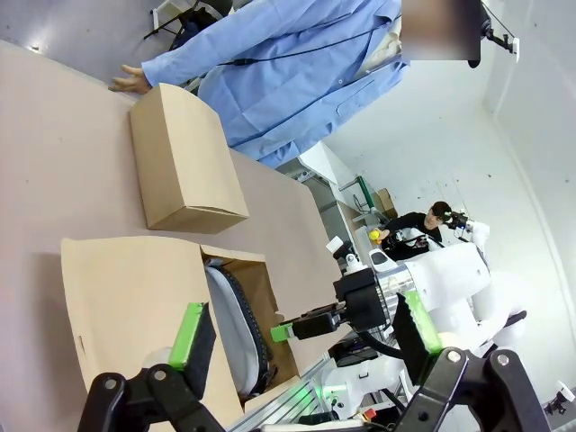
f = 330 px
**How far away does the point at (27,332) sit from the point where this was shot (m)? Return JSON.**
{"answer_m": 0.252}

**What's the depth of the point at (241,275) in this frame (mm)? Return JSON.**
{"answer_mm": 616}

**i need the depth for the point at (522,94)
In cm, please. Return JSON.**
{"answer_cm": 256.5}

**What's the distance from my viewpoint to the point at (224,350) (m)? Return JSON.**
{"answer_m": 0.434}

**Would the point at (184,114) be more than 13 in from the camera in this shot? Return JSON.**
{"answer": true}

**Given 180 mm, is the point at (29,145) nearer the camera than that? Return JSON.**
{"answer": false}

